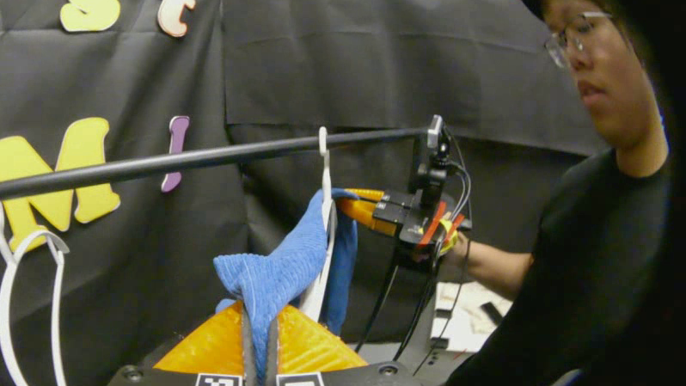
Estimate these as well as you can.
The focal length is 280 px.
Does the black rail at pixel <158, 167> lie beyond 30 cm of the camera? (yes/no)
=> no
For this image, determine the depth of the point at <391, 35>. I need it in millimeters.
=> around 720 mm
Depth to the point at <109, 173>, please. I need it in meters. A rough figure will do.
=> around 0.13 m
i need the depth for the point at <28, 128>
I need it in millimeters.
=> around 240 mm
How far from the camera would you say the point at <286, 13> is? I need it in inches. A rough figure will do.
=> around 29 in
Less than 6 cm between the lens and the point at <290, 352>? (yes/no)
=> no
